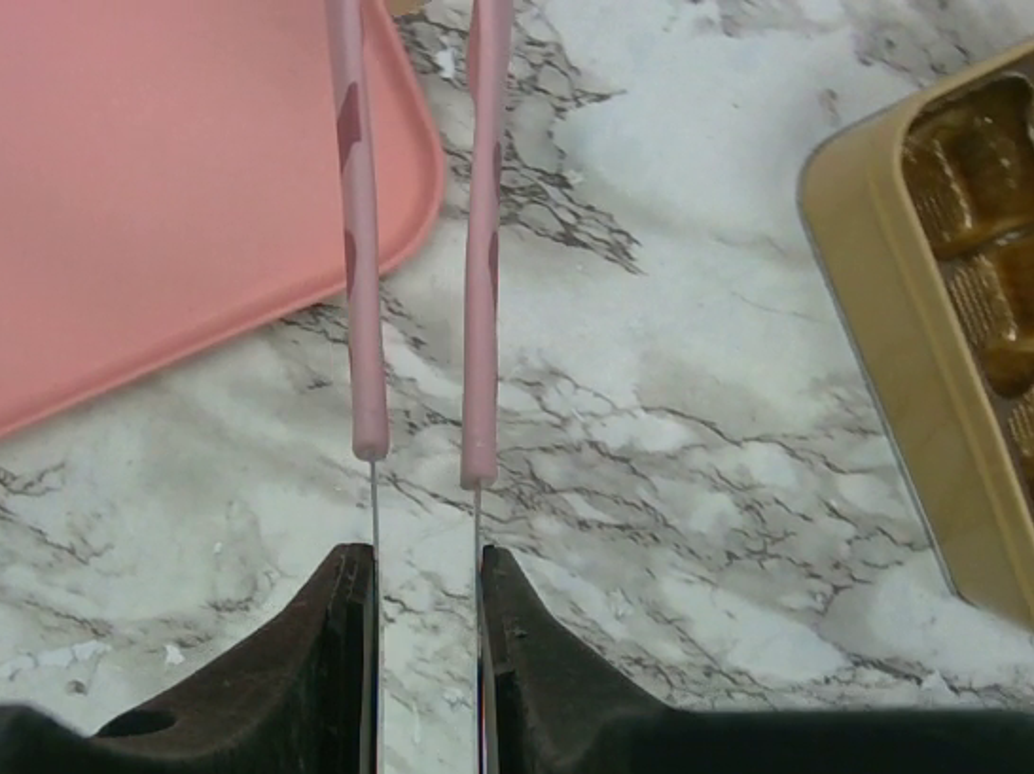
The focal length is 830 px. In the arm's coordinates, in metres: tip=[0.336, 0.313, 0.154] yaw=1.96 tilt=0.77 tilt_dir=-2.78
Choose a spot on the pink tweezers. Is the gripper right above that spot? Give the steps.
Pink tweezers: pixel (368, 284)
Spot straight below the gripper: (434, 472)
Offset right in the picture ≈ -0.009 m
Offset up in the picture ≈ 0.048 m
Picture right, in the arm's axes = (cos(yaw), sin(yaw)) = (cos(1.96), sin(1.96)) = (-0.379, 0.925)
Picture up, in the arm's axes = (-sin(yaw), cos(yaw)) = (-0.925, -0.379)
Move = offset right × picture right + offset up × picture up = -0.009 × (-0.379, 0.925) + 0.048 × (-0.925, -0.379) = (-0.041, -0.027) m
Target = tip + move = (0.336, 0.313) + (-0.041, -0.027) = (0.295, 0.286) m
Length of the move = √((-0.041)² + (-0.027)²) = 0.049 m
Lined up (within 0.02 m)? 0.049 ≥ 0.02, so no
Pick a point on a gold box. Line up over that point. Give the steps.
Gold box: pixel (862, 322)
Spot straight below the gripper: (434, 472)
Offset right in the picture ≈ 0.142 m
Offset up in the picture ≈ 0.050 m
Picture right, in the arm's axes = (cos(yaw), sin(yaw)) = (cos(1.96), sin(1.96)) = (-0.379, 0.925)
Picture up, in the arm's axes = (-sin(yaw), cos(yaw)) = (-0.925, -0.379)
Move = offset right × picture right + offset up × picture up = 0.142 × (-0.379, 0.925) + 0.050 × (-0.925, -0.379) = (-0.100, 0.112) m
Target = tip + move = (0.336, 0.313) + (-0.100, 0.112) = (0.236, 0.425) m
Length of the move = √((-0.100)² + 0.112²) = 0.150 m
Lined up already (within 0.02 m)? 0.150 ≥ 0.02, so no
